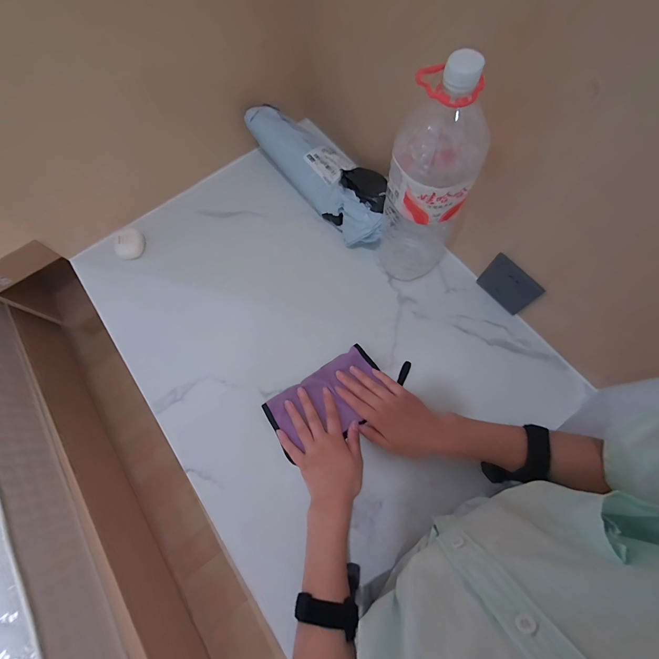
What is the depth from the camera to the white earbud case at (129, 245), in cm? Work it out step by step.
Edges: (129, 227), (129, 260)
True span across the line of sight ≈ 6.3 cm
Span in pixels = 260 − 227 = 33 px
Focal length ≈ 310 px
Depth = focal length × true span / span in pixels = 310 × 6.3 / 33 = 59.2 cm
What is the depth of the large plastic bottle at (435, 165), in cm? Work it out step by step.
Edges: (472, 48), (398, 280)
True span across the line of sight ≈ 33.5 cm
Span in pixels = √((472 − 398)² + (280 − 48)²) = 244 px
Depth = focal length × true span / span in pixels = 310 × 33.5 / 244 = 42.6 cm
